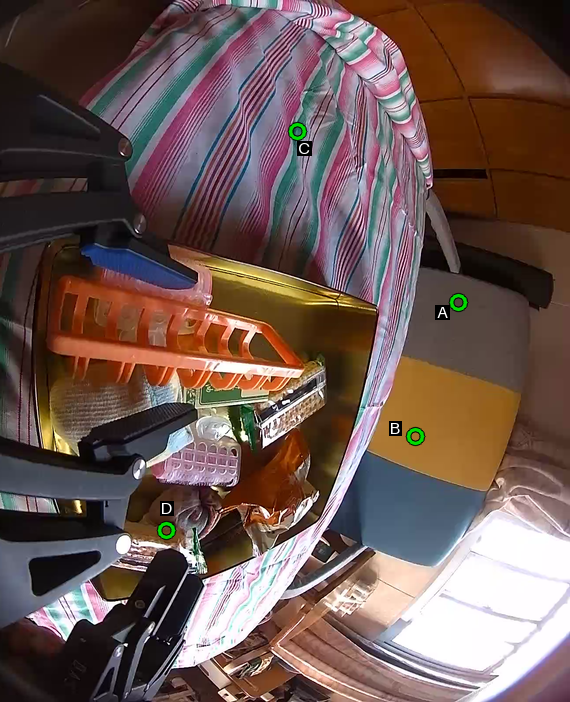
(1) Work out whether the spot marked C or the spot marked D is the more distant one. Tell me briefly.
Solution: It's the spot marked C.
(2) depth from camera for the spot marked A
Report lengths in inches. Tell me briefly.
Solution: Estimated at 31.6 inches.
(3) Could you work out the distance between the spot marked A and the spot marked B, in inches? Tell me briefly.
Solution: Somewhere around 20.4 inches.
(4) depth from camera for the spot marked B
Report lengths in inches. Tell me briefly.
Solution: About 31.5 inches from the camera.
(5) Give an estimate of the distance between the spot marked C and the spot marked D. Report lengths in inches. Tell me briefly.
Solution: It comes to 14.4 inches.
